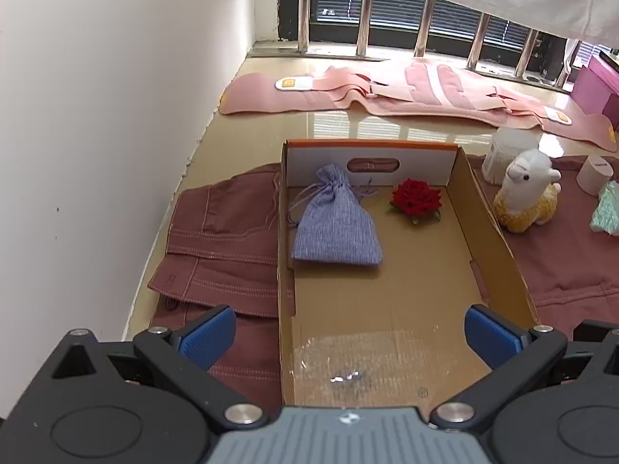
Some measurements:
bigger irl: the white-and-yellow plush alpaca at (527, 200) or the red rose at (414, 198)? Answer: The white-and-yellow plush alpaca
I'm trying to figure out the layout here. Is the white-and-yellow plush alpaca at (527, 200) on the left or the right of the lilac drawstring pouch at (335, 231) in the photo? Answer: Right
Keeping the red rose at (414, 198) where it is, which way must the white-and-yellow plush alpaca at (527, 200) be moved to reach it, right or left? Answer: Left
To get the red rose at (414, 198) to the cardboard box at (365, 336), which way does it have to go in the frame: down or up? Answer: Down
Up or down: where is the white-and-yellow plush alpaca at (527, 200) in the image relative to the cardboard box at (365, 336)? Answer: Up
